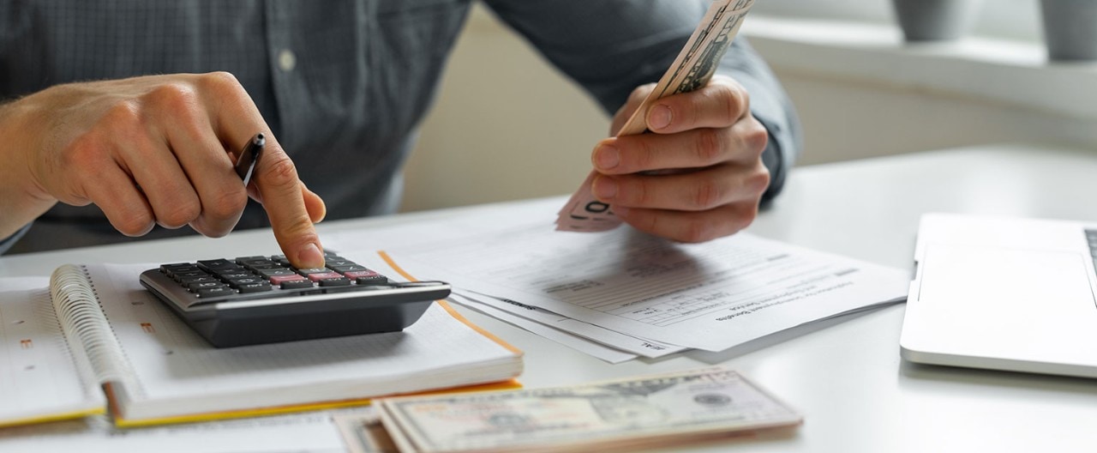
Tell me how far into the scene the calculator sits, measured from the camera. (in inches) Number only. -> 29
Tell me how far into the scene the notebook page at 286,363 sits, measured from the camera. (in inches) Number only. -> 29
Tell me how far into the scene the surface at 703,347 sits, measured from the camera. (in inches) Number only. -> 32
